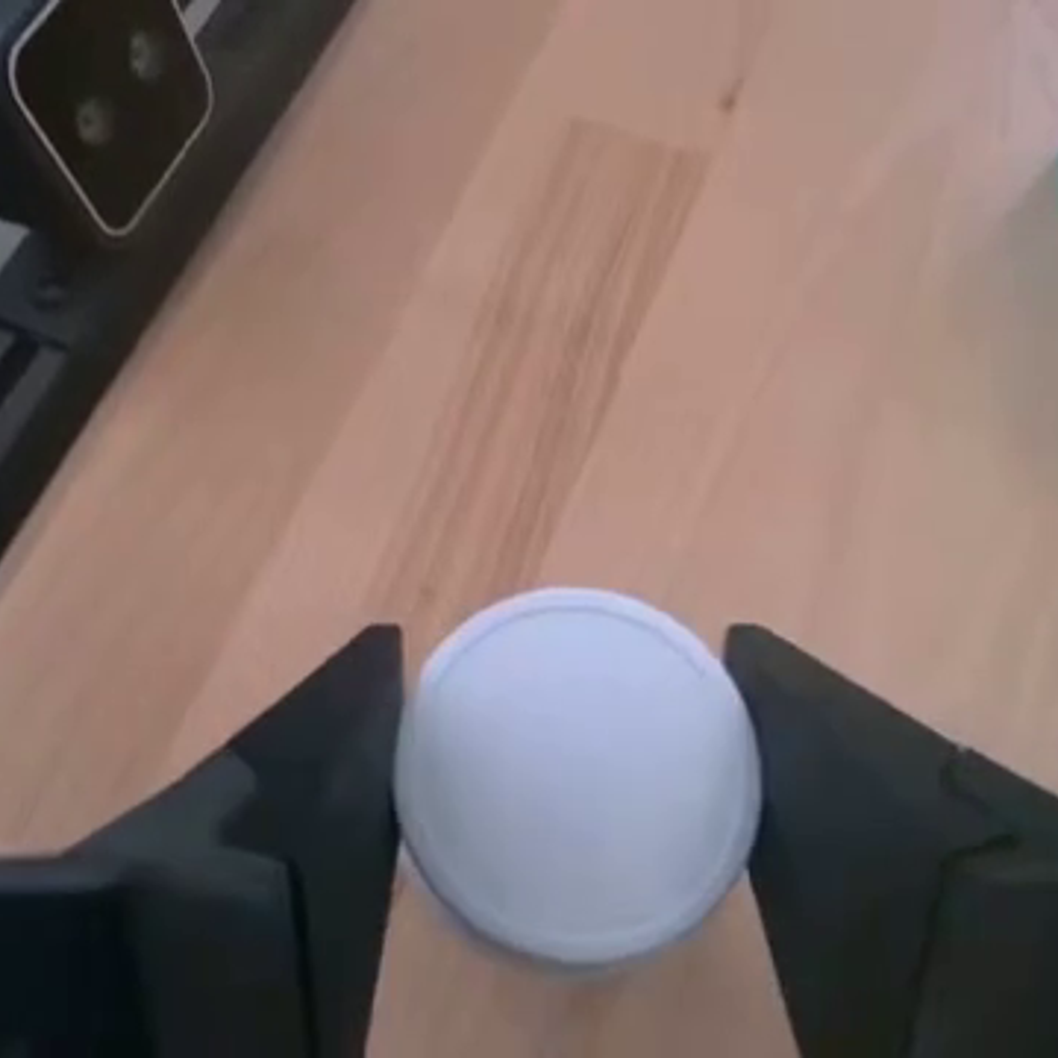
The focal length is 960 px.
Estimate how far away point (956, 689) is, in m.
0.16
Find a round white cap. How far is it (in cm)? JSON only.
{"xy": [574, 753], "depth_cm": 9.3}
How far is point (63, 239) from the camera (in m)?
0.19
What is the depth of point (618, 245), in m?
0.20
